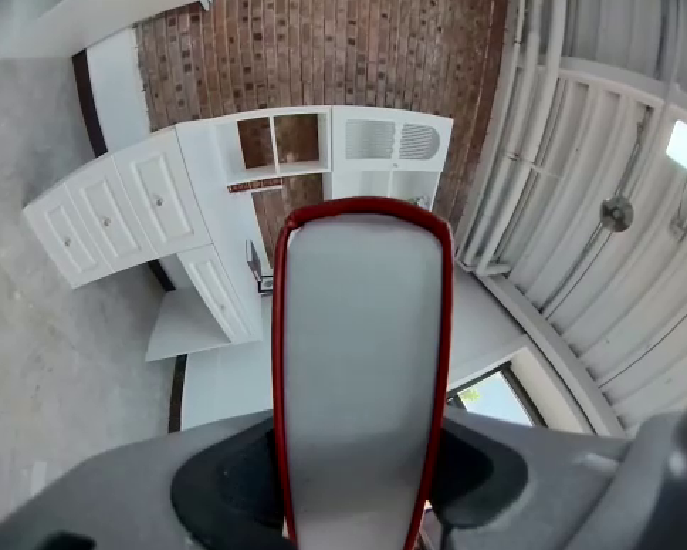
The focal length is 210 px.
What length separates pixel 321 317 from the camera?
7.4 centimetres

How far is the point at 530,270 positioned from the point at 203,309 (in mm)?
2556

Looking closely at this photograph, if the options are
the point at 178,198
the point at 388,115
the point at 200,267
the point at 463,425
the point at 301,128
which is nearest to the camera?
the point at 463,425

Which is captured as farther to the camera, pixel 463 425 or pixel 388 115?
pixel 388 115

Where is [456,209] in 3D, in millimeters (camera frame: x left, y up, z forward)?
(-994, 603, 1762)

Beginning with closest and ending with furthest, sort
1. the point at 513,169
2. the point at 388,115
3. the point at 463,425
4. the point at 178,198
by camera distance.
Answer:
the point at 463,425
the point at 178,198
the point at 388,115
the point at 513,169

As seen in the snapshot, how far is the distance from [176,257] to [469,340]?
2185mm

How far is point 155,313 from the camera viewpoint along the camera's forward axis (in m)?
1.160

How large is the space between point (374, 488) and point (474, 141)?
6.518 ft

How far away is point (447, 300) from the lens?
7.7cm

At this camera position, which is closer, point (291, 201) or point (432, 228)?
point (432, 228)

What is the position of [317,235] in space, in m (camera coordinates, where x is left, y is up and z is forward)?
(0.010, 0.015, 0.079)

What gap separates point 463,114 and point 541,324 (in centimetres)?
174.4

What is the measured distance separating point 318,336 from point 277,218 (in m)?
1.437

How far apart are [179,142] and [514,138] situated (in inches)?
71.58

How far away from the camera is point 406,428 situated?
6.8 centimetres

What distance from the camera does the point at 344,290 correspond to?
7.5cm

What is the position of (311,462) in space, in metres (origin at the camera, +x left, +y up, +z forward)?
(0.014, -0.077, 0.068)

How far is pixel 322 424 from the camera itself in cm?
7.0

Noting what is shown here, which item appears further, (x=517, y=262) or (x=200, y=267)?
(x=517, y=262)

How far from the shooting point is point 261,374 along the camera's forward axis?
119.6 centimetres

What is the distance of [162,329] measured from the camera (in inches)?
42.81

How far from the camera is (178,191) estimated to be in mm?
550
